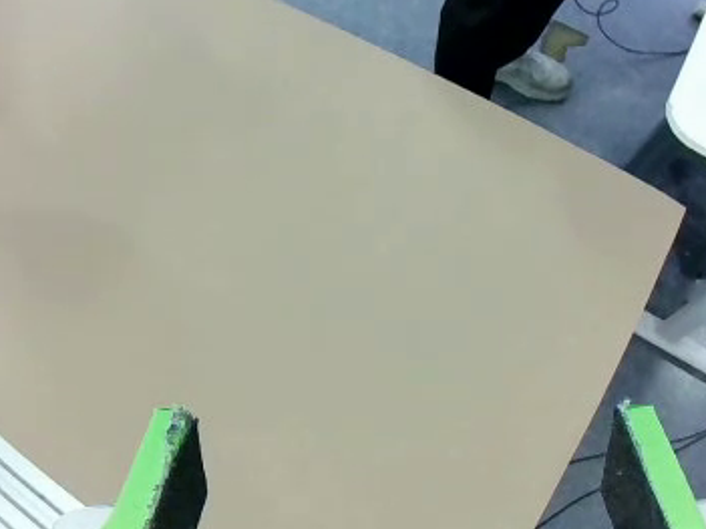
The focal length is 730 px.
what's the real distance point (566, 226) to point (250, 477)
I need it in centimeters.
Approx. 41.3 centimetres.
Compare the depth of point (250, 477) and point (676, 342); which is closer to the camera?
Point (250, 477).
Tell me the distance from the camera to point (473, 487). I need it in centimeters.
Approx. 66.3 centimetres.
Estimate how far from the lens point (326, 294) is. I need it in centimeters.
Approx. 73.0 centimetres.
is point (542, 232) further away than 180 centimetres from cam
No.
